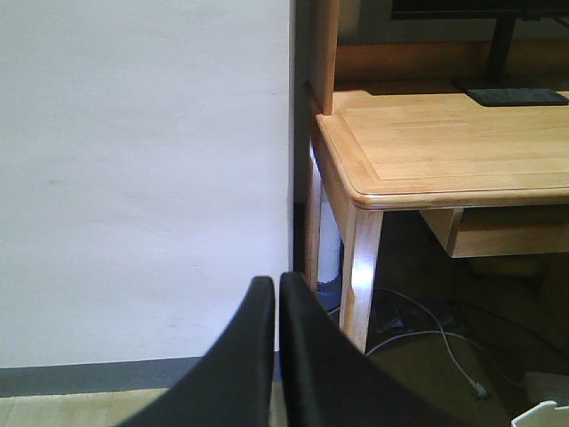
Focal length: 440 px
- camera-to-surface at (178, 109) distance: 78.7 cm
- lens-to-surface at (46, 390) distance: 111.5 cm
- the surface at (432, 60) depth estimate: 99.5 cm
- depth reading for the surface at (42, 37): 70.9 cm
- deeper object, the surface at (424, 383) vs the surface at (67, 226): The surface at (424, 383)
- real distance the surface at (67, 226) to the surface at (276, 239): 42.4 cm
